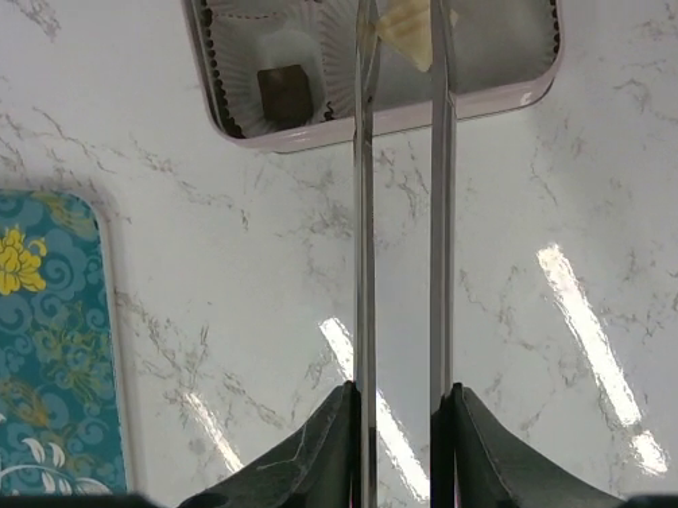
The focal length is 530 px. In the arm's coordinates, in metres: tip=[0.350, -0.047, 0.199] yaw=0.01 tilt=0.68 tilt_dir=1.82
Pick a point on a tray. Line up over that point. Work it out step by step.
Tray: pixel (510, 47)
Spot straight below the gripper: (462, 297)
Error right in the picture ≈ 0.025 m
Error up in the picture ≈ 0.140 m
Picture right, in the arm's axes = (cos(yaw), sin(yaw)) = (cos(0.01), sin(0.01)) = (1.000, 0.010)
Picture up, in the arm's axes = (-sin(yaw), cos(yaw)) = (-0.010, 1.000)
Move = error right * picture right + error up * picture up = 0.025 * (1.000, 0.010) + 0.140 * (-0.010, 1.000) = (0.024, 0.140) m
Goal = tip + move = (0.350, -0.047) + (0.024, 0.140) = (0.374, 0.093) m
Length of the move = sqrt(0.024^2 + 0.140^2) = 0.142 m
Lined up before moving (within 0.02 m)? 0.142 >= 0.02, so no
